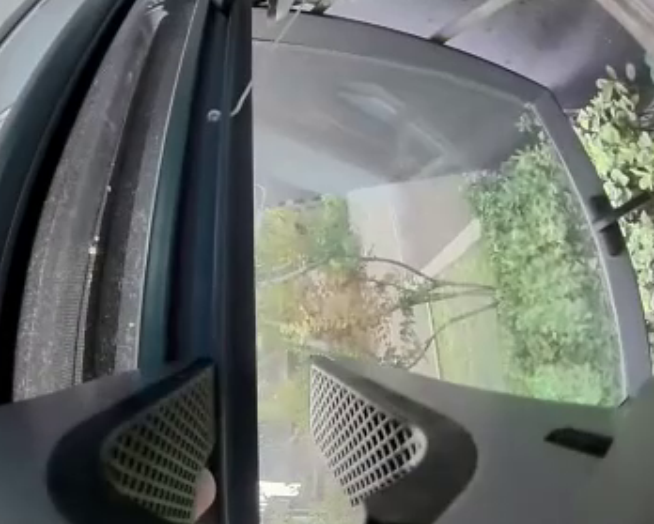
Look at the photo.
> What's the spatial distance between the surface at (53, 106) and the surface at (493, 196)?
116.0 centimeters
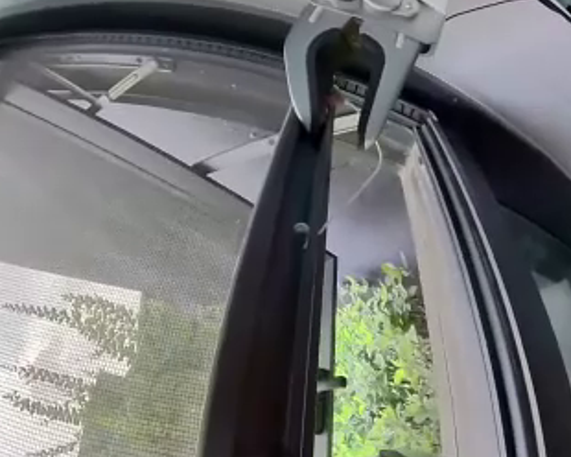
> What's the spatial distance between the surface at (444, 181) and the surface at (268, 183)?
23.9 centimeters
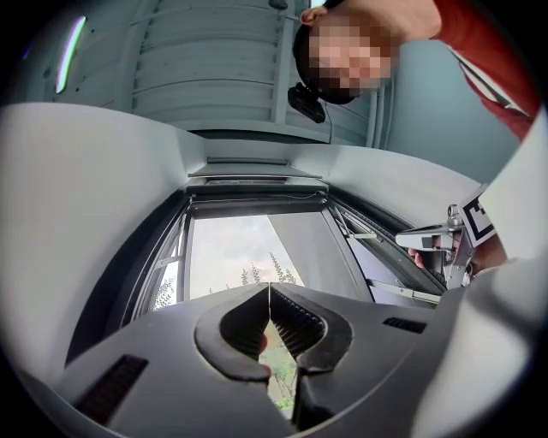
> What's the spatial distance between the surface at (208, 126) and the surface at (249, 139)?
41.1 centimeters
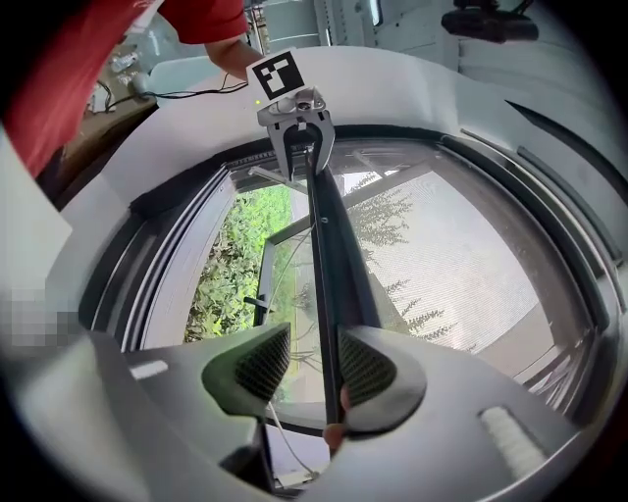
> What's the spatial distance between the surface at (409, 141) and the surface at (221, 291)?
80.9 centimeters
